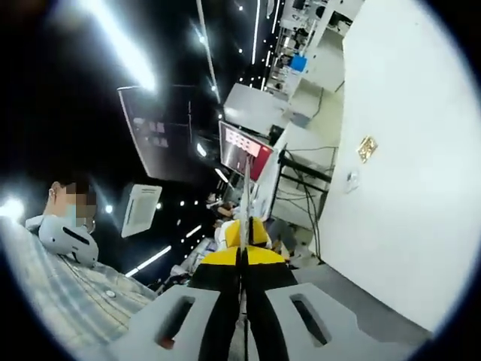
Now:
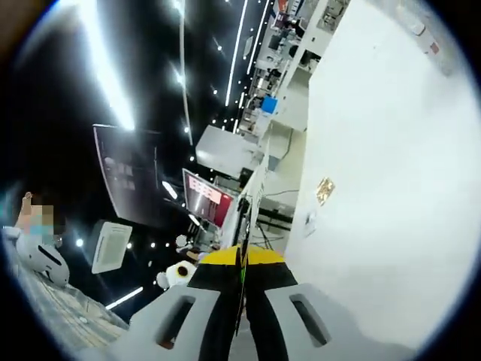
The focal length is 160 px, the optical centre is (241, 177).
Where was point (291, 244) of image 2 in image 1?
[331, 200]
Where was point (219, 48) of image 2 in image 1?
[241, 8]
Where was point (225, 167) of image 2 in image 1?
[254, 124]
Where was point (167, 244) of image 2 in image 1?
[196, 202]
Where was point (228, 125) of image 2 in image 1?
[255, 83]
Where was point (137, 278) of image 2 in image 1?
[166, 237]
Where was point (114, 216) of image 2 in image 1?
[144, 176]
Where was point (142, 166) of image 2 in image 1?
[174, 122]
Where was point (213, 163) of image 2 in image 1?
[241, 120]
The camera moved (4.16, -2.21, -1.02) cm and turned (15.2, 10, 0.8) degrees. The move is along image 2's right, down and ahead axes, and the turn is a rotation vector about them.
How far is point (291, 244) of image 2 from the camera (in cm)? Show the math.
In image 1: (331, 200)
Lens distortion: too large to triangulate
Depth ≈ 42.7 cm
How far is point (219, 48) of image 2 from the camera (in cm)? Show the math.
In image 1: (241, 8)
Lens distortion: too large to triangulate
Depth ≈ 325.8 cm
